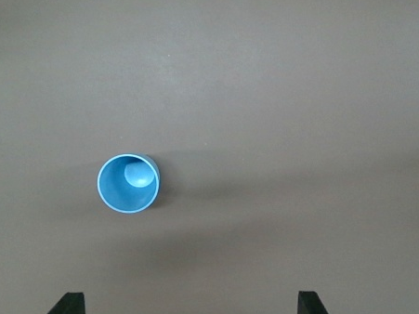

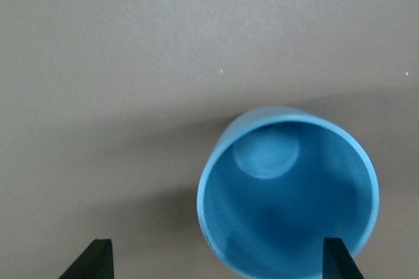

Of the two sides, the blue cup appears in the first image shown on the left.
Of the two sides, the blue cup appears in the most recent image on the right.
